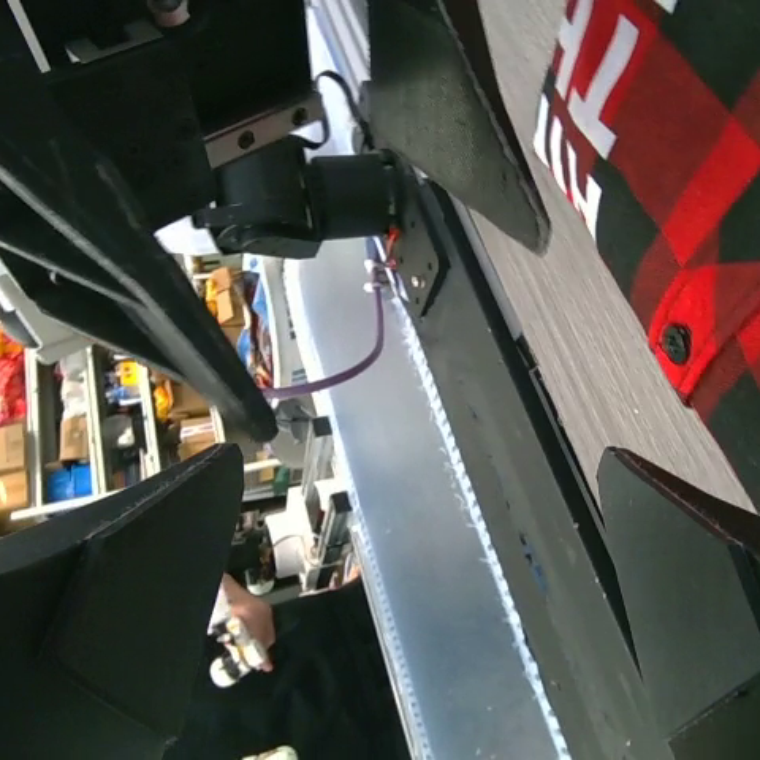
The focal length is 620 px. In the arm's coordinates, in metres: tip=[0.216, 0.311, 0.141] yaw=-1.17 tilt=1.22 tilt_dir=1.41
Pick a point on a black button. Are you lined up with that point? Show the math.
Black button: pixel (675, 341)
Spot straight below the gripper: (703, 400)
Error right in the picture ≈ -0.012 m
Error up in the picture ≈ 0.016 m
Picture right, in the arm's axes = (cos(yaw), sin(yaw)) = (cos(-1.17), sin(-1.17)) = (0.390, -0.921)
Picture up, in the arm's axes = (-sin(yaw), cos(yaw)) = (0.921, 0.390)
Move = error right × picture right + error up × picture up = -0.012 × (0.390, -0.921) + 0.016 × (0.921, 0.390) = (0.010, 0.017) m
New position = tip + move = (0.216, 0.311) + (0.010, 0.017) = (0.226, 0.328) m
Distance to move = √(0.010² + 0.017²) = 0.01972 m
Lined up (within 0.02 m)? 0.01972 < 0.02, so yes
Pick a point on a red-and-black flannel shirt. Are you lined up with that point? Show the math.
Red-and-black flannel shirt: pixel (738, 151)
Spot straight below the gripper: (703, 400)
Error right in the picture ≈ 0.002 m
Error up in the picture ≈ 0.070 m
Picture right, in the arm's axes = (cos(yaw), sin(yaw)) = (cos(-1.17), sin(-1.17)) = (0.390, -0.921)
Picture up, in the arm's axes = (-sin(yaw), cos(yaw)) = (0.921, 0.390)
Move = error right × picture right + error up × picture up = 0.002 × (0.390, -0.921) + 0.070 × (0.921, 0.390) = (0.065, 0.025) m
New position = tip + move = (0.216, 0.311) + (0.065, 0.025) = (0.281, 0.336) m
Distance to move = √(0.065² + 0.025²) = 0.070 m
Lined up (within 0.02 m)? 0.070 ≥ 0.02, so no
